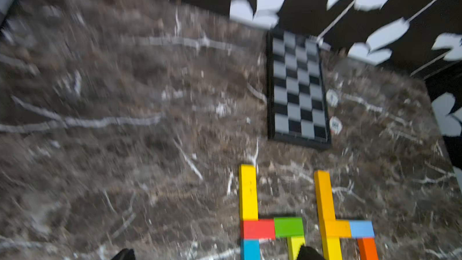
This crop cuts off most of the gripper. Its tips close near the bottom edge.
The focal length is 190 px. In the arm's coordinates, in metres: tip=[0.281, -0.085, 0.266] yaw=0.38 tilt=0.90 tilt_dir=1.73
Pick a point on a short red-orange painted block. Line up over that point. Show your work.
Short red-orange painted block: at (256, 229)
Spot straight below the gripper: (174, 241)
Offset right in the picture: about 0.137 m
Offset up in the picture: about 0.016 m
Picture right, in the arm's axes = (cos(yaw), sin(yaw)) = (cos(0.38), sin(0.38)) = (0.929, 0.371)
Picture up, in the arm's axes = (-sin(yaw), cos(yaw)) = (-0.371, 0.929)
Move = offset right * picture right + offset up * picture up = 0.137 * (0.929, 0.371) + 0.016 * (-0.371, 0.929) = (0.121, 0.066) m
Goal = tip + move = (0.281, -0.085) + (0.121, 0.066) = (0.402, -0.019) m
Distance to move = sqrt(0.121^2 + 0.066^2) = 0.138 m
Lined up before the move (within 0.02 m)? 0.138 >= 0.02, so no
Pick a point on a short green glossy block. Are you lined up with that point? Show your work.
Short green glossy block: at (288, 226)
Spot straight below the gripper: (174, 241)
Offset right in the picture: about 0.202 m
Offset up in the picture: about 0.021 m
Picture right, in the arm's axes = (cos(yaw), sin(yaw)) = (cos(0.38), sin(0.38)) = (0.929, 0.371)
Picture up, in the arm's axes = (-sin(yaw), cos(yaw)) = (-0.371, 0.929)
Move = offset right * picture right + offset up * picture up = 0.202 * (0.929, 0.371) + 0.021 * (-0.371, 0.929) = (0.180, 0.094) m
Goal = tip + move = (0.281, -0.085) + (0.180, 0.094) = (0.461, 0.009) m
Distance to move = sqrt(0.180^2 + 0.094^2) = 0.203 m
Lined up (within 0.02 m)? 0.203 >= 0.02, so no
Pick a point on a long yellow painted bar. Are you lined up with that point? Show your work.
Long yellow painted bar: at (323, 187)
Spot straight below the gripper: (174, 241)
Offset right in the picture: about 0.292 m
Offset up in the picture: about 0.091 m
Picture right, in the arm's axes = (cos(yaw), sin(yaw)) = (cos(0.38), sin(0.38)) = (0.929, 0.371)
Picture up, in the arm's axes = (-sin(yaw), cos(yaw)) = (-0.371, 0.929)
Move = offset right * picture right + offset up * picture up = 0.292 * (0.929, 0.371) + 0.091 * (-0.371, 0.929) = (0.238, 0.193) m
Goal = tip + move = (0.281, -0.085) + (0.238, 0.193) = (0.519, 0.108) m
Distance to move = sqrt(0.238^2 + 0.193^2) = 0.306 m
Lined up (within 0.02 m)? 0.306 >= 0.02, so no
